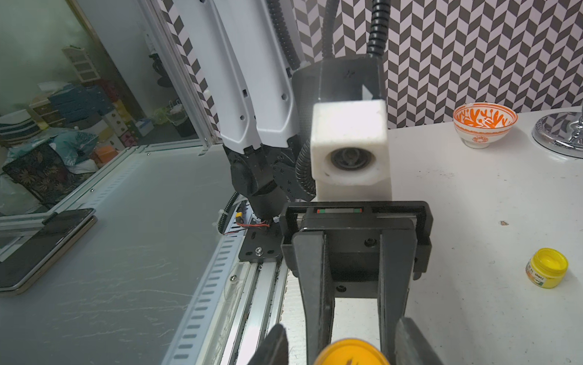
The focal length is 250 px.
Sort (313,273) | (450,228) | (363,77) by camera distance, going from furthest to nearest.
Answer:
(450,228), (313,273), (363,77)

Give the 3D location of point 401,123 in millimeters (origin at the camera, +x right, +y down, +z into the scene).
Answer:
(293, -145, 617)

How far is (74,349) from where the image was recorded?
35.4cm

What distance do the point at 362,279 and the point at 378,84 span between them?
0.426 feet

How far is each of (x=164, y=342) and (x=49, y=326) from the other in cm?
18.8

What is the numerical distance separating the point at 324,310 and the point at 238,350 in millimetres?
216

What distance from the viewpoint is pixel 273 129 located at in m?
0.27

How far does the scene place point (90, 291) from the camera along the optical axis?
0.43 metres

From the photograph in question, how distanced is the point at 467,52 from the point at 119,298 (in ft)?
2.56

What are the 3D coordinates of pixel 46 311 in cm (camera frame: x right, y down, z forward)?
(-35.4, 17.7, 41.5)

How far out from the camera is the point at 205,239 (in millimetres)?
455

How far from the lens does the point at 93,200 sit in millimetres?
647

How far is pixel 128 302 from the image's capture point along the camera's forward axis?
1.285 ft

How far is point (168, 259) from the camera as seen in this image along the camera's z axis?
43.9cm

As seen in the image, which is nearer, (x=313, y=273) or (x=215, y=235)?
(x=313, y=273)

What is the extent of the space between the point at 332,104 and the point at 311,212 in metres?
0.09

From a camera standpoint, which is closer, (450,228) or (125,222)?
(450,228)

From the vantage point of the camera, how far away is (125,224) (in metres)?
0.55

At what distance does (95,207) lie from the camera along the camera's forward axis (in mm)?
621

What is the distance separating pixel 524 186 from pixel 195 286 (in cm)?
56.2

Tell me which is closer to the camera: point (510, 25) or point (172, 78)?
point (510, 25)

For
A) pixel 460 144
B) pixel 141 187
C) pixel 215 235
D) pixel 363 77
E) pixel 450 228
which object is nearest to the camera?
pixel 363 77

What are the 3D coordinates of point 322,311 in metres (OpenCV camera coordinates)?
(0.019, 0.068, 0.135)
